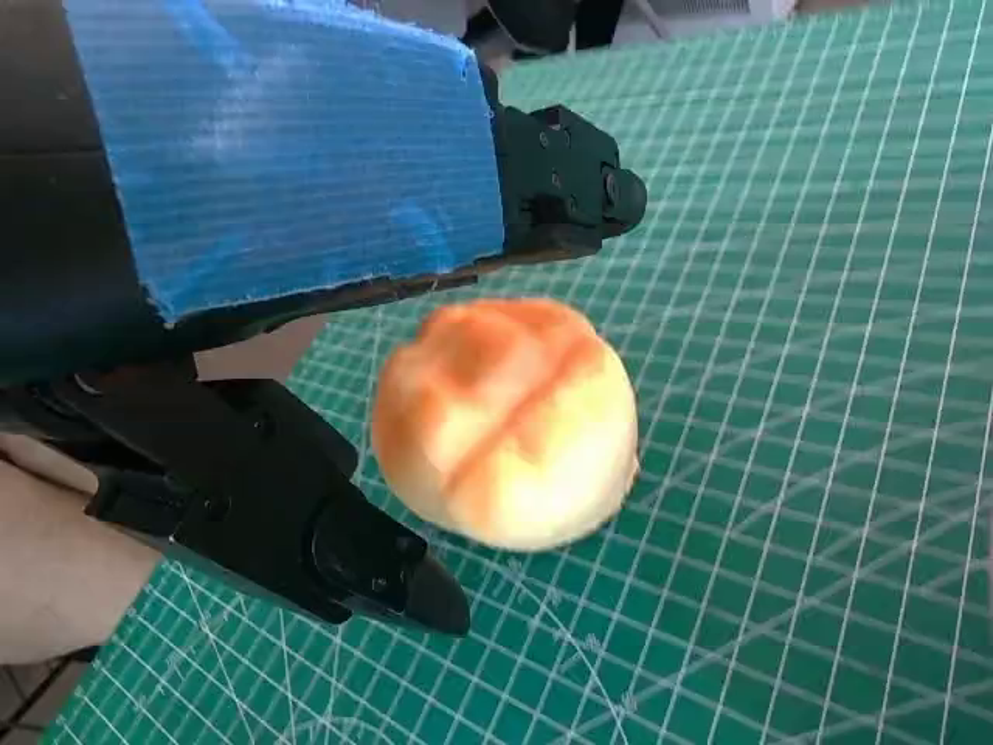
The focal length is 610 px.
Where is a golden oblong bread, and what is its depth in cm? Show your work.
Position in the image: (505, 419)
Endpoints: (371, 424), (635, 424)
Apparent size = 635 - 371 = 264 px
Real size: about 7.2 cm
Depth = focal length * real size / apparent size = 610 * 7.2 / 264 = 16.6 cm
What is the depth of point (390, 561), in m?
0.10
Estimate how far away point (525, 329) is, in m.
0.16
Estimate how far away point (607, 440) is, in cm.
15.1
